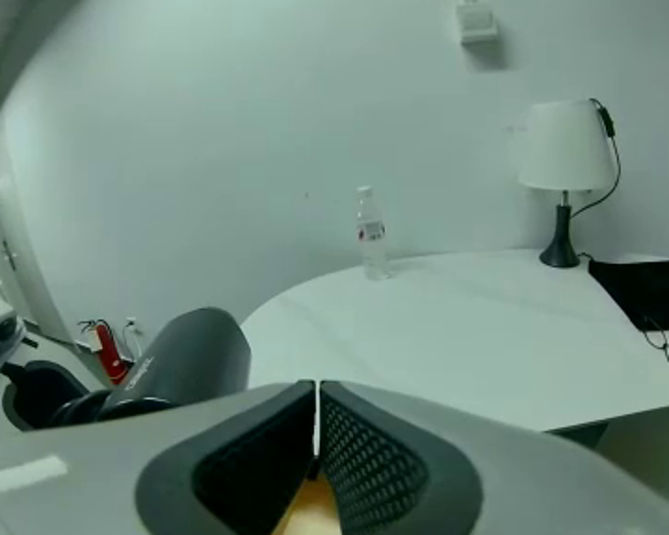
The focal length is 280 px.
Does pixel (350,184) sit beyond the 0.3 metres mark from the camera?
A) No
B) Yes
B
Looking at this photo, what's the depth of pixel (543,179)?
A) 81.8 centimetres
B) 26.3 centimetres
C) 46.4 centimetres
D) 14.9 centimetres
C
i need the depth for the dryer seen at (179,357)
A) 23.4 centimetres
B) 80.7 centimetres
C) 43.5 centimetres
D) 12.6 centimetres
D
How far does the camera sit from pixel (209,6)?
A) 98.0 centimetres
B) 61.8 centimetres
B
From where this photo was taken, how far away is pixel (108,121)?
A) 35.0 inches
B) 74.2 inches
A
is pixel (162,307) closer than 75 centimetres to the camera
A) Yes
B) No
B
